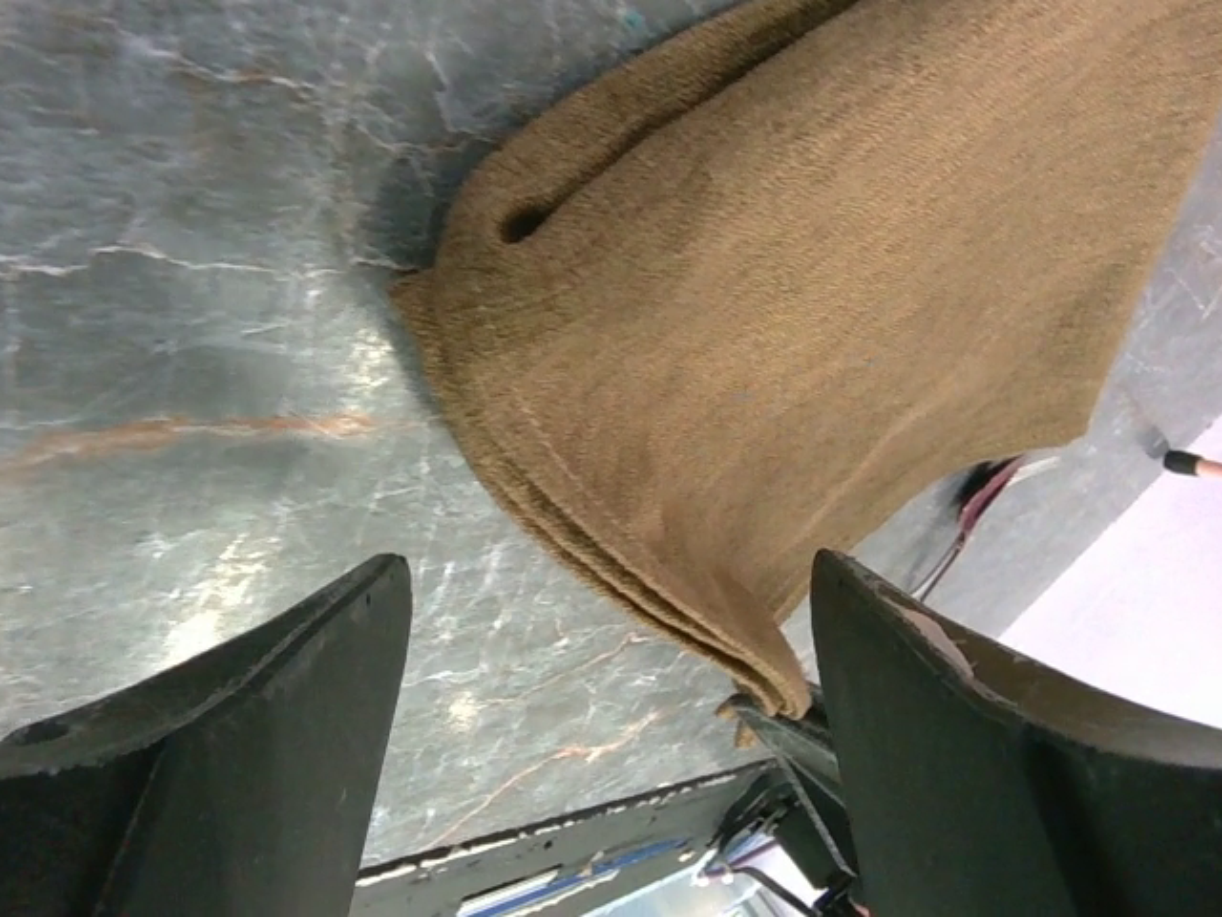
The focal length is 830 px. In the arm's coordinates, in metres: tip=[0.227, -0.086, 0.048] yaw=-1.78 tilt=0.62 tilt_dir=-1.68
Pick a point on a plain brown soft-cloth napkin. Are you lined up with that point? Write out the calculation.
Plain brown soft-cloth napkin: at (768, 306)
Where the gripper would land if it went straight down: (533, 481)
Offset right in the image ≈ 0.067 m
Offset up in the image ≈ 0.009 m
Image right, in the arm's axes = (cos(yaw), sin(yaw)) = (cos(-1.78), sin(-1.78)) = (-0.208, -0.978)
Image up, in the arm's axes = (-sin(yaw), cos(yaw)) = (0.978, -0.208)
Move = offset right × image right + offset up × image up = 0.067 × (-0.208, -0.978) + 0.009 × (0.978, -0.208) = (-0.005, -0.067) m
New position = tip + move = (0.227, -0.086) + (-0.005, -0.067) = (0.222, -0.153) m
Distance to move = √((-0.005)² + (-0.067)²) = 0.067 m
Lined up (within 0.02 m)? 0.067 ≥ 0.02, so no
